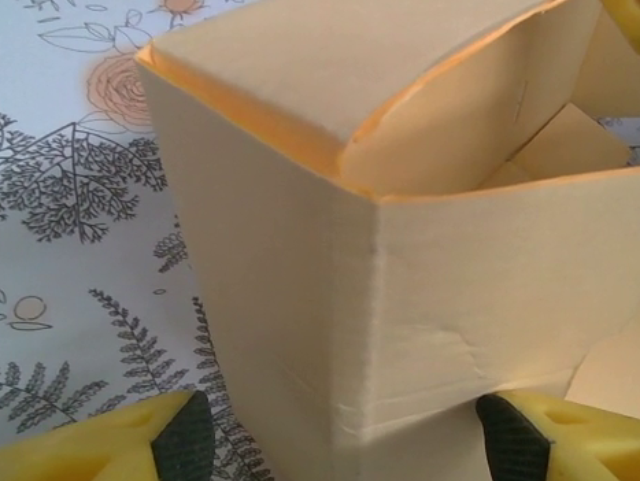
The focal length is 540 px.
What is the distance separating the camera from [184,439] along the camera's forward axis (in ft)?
0.28

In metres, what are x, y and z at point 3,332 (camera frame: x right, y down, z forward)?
(-0.083, 0.024, 0.144)

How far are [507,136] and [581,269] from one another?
5.58 inches

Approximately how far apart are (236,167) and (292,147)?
11 mm

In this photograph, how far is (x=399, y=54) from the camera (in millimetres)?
70

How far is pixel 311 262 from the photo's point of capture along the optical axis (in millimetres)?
68

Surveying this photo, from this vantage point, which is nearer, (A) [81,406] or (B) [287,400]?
(B) [287,400]

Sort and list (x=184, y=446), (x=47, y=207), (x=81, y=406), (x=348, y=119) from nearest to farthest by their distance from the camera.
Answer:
(x=348, y=119) → (x=184, y=446) → (x=81, y=406) → (x=47, y=207)

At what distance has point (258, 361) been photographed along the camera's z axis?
0.338 feet

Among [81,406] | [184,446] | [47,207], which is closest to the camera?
[184,446]

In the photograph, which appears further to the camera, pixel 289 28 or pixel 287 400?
pixel 287 400

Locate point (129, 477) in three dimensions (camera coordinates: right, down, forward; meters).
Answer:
(-0.023, 0.029, 0.067)

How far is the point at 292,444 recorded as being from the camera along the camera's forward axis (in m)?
0.12

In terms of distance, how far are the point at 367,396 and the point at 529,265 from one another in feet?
0.10

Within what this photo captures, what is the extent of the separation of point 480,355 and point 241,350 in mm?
48

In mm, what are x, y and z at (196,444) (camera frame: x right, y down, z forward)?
(-20, 33, 90)

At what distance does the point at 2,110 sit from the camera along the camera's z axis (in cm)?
18.0

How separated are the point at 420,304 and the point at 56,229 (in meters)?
0.13

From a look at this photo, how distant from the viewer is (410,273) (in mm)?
65

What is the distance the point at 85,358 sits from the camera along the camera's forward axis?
0.475ft

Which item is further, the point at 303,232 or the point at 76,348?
the point at 76,348

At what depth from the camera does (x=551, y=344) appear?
8.5 cm

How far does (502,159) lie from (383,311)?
162mm
